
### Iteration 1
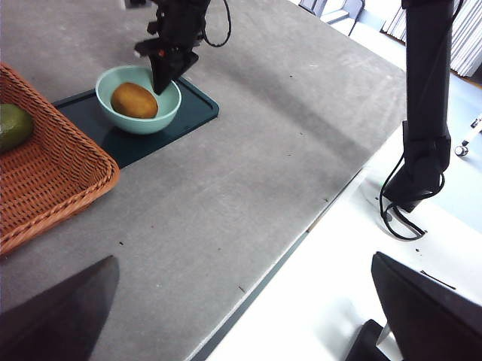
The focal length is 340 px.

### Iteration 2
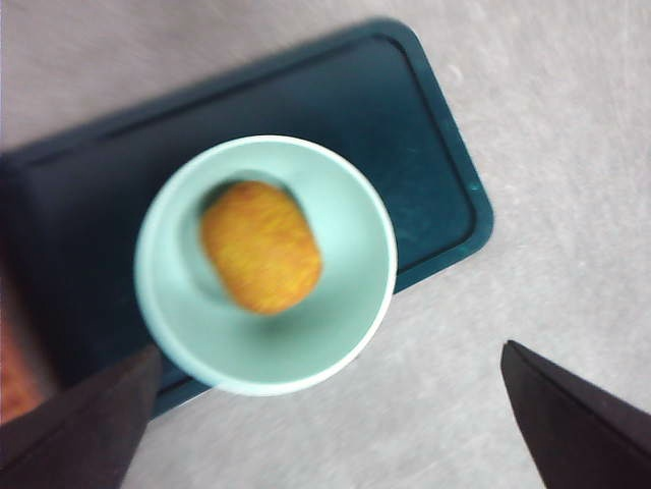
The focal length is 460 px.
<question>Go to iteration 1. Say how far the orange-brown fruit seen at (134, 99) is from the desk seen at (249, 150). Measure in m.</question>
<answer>It comes to 0.203 m.</answer>
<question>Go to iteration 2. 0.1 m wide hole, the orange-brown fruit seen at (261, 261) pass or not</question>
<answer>yes</answer>
